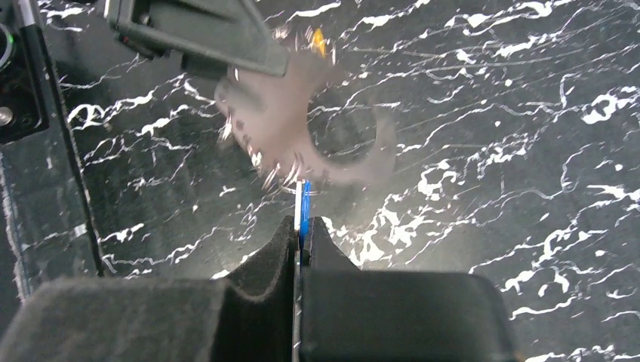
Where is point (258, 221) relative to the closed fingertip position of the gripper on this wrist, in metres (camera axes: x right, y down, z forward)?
(-0.052, 0.018, 0.165)

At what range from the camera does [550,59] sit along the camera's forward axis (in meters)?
0.347

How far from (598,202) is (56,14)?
0.605 meters

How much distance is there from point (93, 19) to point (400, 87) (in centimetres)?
34.5

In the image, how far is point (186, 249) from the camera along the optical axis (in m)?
0.309

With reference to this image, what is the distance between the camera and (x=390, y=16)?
357 millimetres

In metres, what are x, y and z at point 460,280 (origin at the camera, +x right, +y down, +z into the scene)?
(0.014, 0.010, 0.033)

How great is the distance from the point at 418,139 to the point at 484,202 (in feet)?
0.292

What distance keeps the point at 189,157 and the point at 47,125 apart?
0.155m

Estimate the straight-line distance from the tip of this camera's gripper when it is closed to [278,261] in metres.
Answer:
0.060

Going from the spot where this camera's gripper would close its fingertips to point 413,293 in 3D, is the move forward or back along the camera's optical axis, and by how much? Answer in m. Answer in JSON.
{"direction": "back", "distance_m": 0.117}

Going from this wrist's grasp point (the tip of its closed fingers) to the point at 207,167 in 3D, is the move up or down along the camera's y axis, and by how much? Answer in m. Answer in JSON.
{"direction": "up", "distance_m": 0.034}

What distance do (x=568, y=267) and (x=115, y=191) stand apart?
442 millimetres

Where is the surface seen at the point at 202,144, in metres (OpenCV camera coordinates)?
(-0.119, -0.040, 0.329)

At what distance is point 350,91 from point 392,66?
0.176 ft

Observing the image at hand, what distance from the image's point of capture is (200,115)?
1.101ft

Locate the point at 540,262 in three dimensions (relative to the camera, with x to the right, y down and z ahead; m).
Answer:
(0.207, 0.074, 0.306)

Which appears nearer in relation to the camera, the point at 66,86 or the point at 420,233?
the point at 420,233

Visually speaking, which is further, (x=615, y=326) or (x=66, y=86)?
(x=66, y=86)

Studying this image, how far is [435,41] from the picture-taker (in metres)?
0.351

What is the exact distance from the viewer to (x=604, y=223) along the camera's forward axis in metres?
0.313

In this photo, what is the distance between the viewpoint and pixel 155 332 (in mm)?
30

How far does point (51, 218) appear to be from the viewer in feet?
1.041

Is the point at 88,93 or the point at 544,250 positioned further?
the point at 88,93

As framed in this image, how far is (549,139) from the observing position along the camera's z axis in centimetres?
32.9
